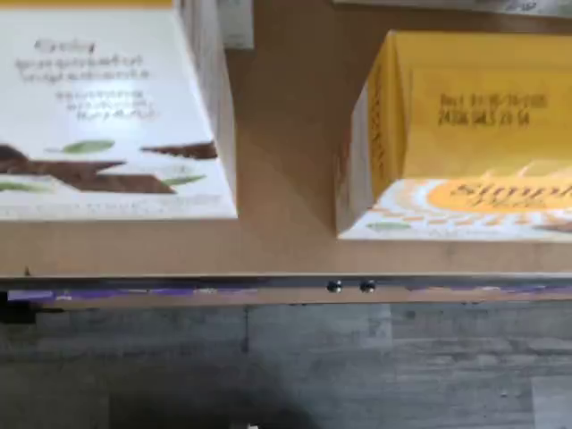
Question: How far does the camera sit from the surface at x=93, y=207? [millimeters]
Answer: Somewhere near 235 millimeters.

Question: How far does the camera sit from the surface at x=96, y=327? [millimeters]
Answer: Somewhere near 981 millimeters.

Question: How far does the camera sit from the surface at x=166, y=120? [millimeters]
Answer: Somewhere near 137 millimeters.

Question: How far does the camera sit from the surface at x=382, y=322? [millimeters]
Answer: Somewhere near 1003 millimeters.

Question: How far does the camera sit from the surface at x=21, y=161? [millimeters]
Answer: Somewhere near 162 millimeters.

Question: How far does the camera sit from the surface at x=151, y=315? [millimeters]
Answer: Somewhere near 989 millimeters.

